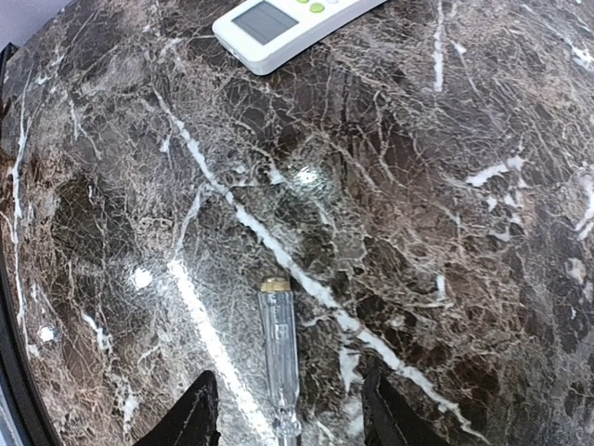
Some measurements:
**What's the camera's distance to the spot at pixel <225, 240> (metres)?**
About 0.154 meters

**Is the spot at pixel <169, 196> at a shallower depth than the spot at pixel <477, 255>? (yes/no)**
No

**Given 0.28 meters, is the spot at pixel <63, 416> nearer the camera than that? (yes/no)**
Yes

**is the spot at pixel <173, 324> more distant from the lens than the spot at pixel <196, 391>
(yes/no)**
Yes

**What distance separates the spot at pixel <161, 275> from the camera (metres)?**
About 0.156 meters

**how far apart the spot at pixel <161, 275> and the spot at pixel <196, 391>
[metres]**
About 0.091 meters

